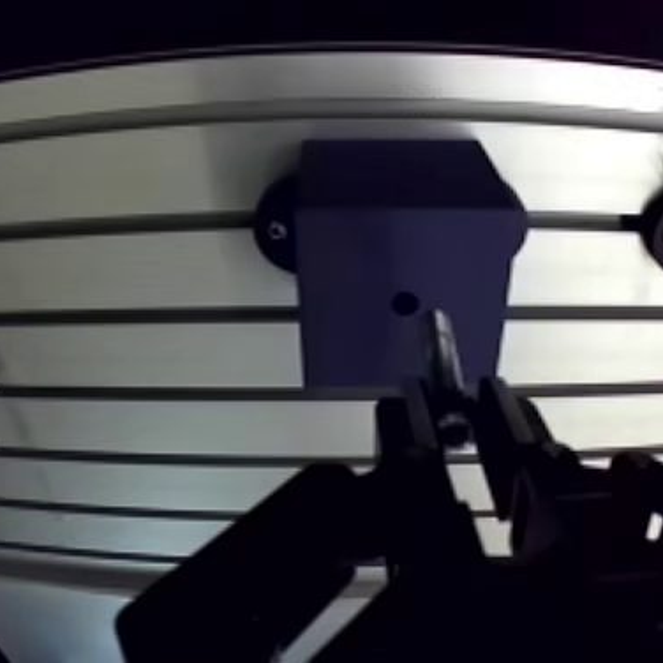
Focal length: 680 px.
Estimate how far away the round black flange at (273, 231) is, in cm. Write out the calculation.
Actual span ≈ 3.5 cm
Edge pixels: (273, 263), (275, 182)
Span in the image = √((275 − 273)² + (263 − 182)²) = 81 px
Depth = focal length × actual span ÷ span in the image = 680 × 3.5 ÷ 81 = 29.4 cm
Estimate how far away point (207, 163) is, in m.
0.279
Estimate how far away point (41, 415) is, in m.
0.367
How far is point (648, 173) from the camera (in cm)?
27.6
